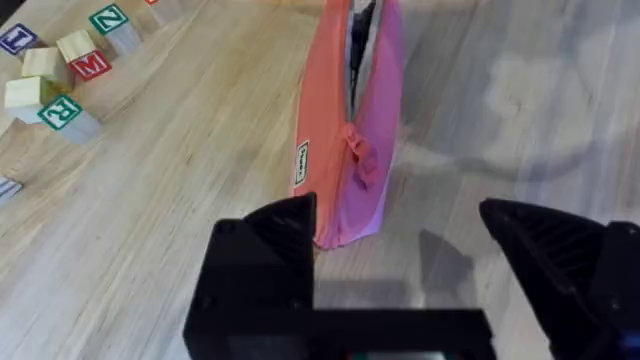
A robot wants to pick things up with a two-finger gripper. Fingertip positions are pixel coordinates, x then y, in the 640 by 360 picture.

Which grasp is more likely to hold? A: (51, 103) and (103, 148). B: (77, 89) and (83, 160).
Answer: B

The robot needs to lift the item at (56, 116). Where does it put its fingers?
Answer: [[69, 164], [81, 88]]

